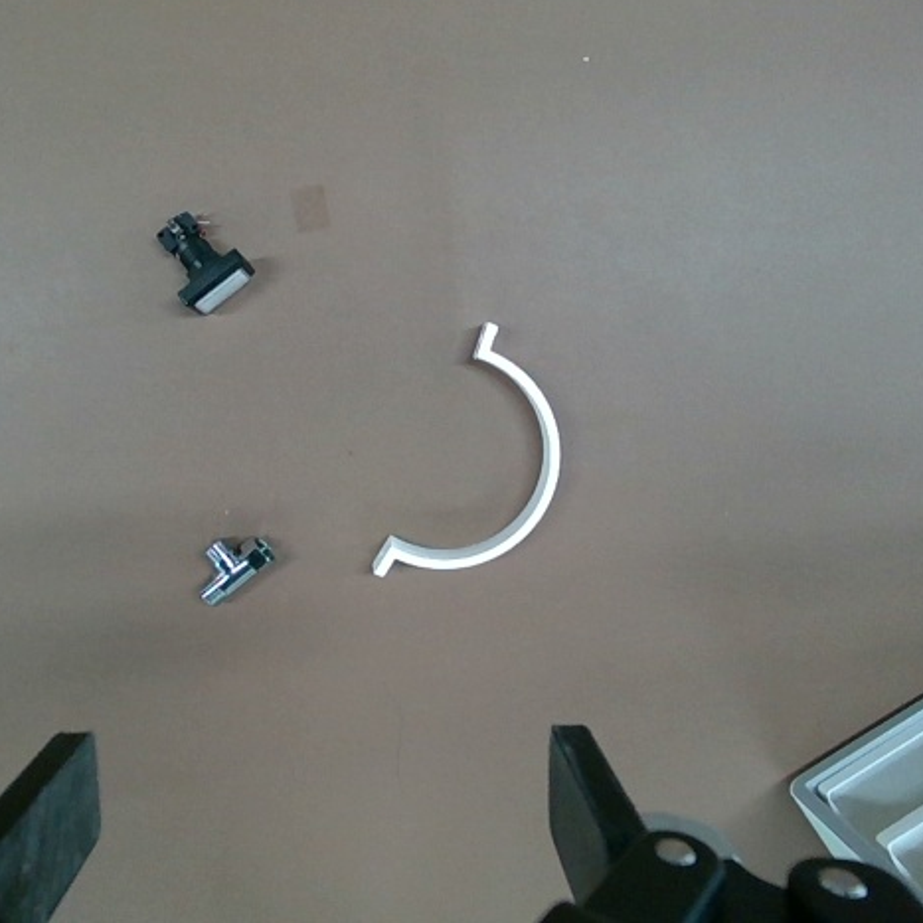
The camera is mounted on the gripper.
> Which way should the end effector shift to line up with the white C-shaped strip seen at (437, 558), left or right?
The white C-shaped strip seen at (437, 558)? right.
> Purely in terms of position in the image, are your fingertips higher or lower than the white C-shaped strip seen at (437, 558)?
In the image, the fingertips appear lower than the white C-shaped strip seen at (437, 558).
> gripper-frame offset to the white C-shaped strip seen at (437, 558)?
Move 5.4cm to the right, 4.5cm down and 38.7cm forward.
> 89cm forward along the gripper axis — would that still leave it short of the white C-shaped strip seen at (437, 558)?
no
